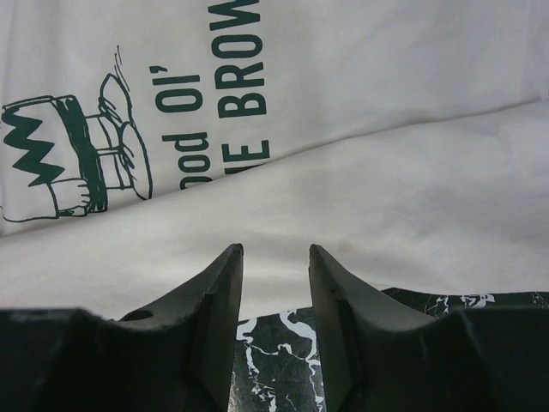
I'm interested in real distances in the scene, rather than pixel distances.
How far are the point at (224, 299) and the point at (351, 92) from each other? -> around 6.5 inches
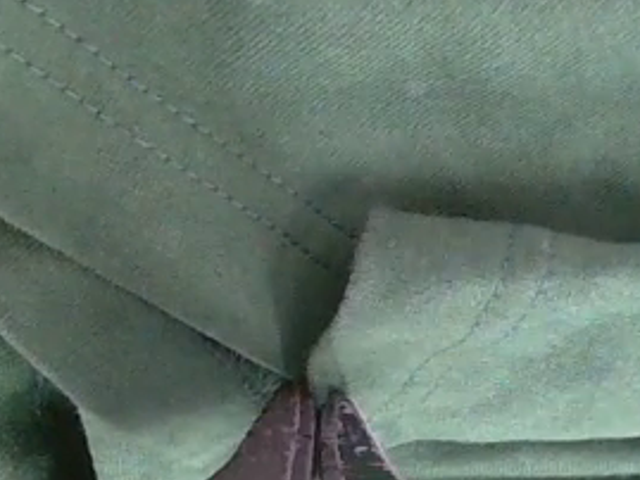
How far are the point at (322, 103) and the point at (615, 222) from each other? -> around 2.0 inches
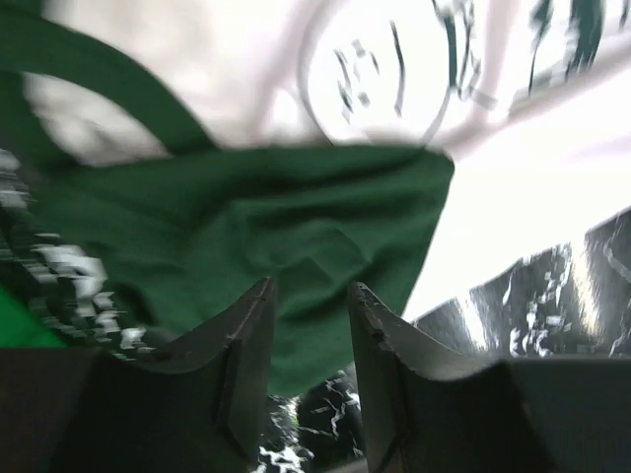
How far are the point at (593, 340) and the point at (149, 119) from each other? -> around 14.7 inches
